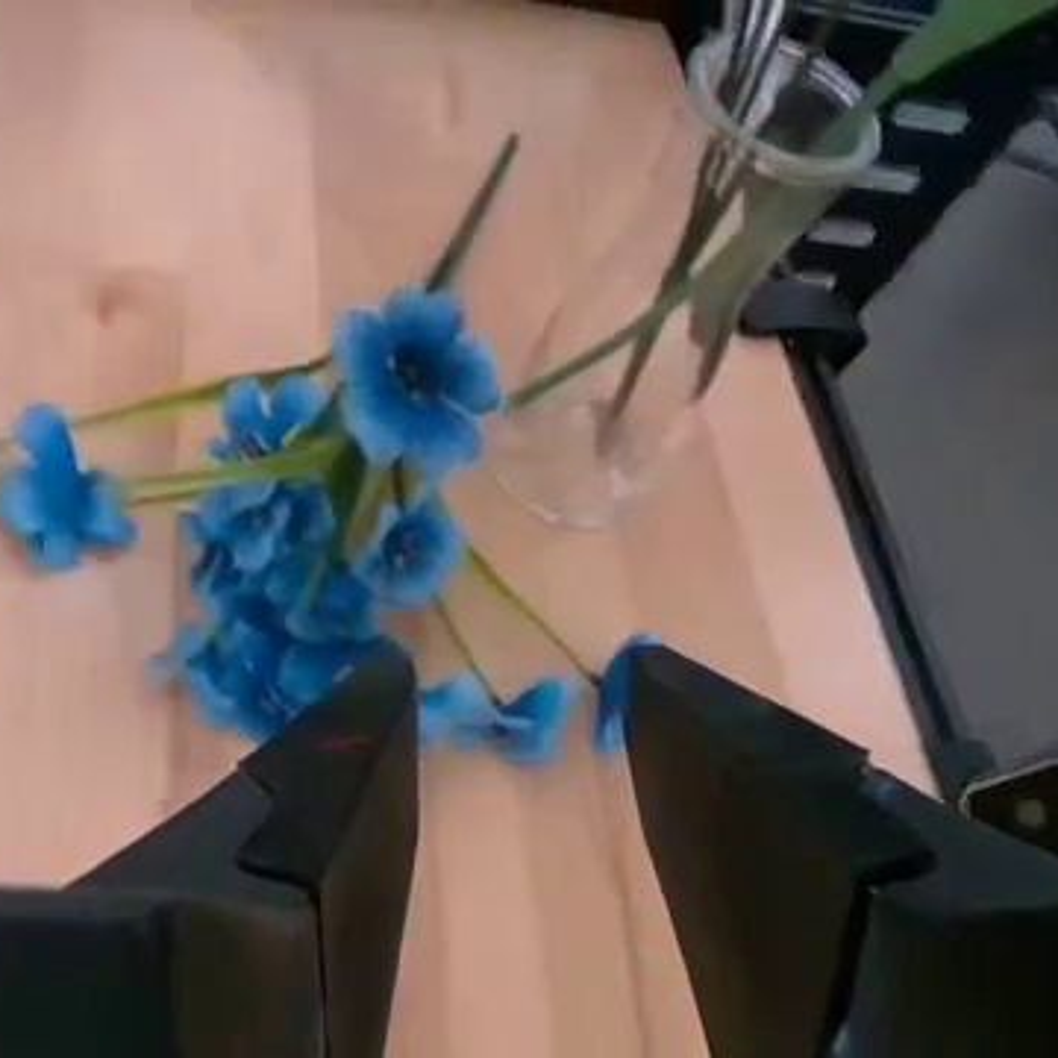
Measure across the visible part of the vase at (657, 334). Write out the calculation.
Real size ≈ 15.3 cm
Edges: (554, 521), (809, 61)
Apparent size = sqrt((809 - 554)^2 + (521 - 61)^2) = 526 px
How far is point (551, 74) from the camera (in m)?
0.458
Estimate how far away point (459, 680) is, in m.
0.257
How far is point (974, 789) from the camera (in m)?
0.277
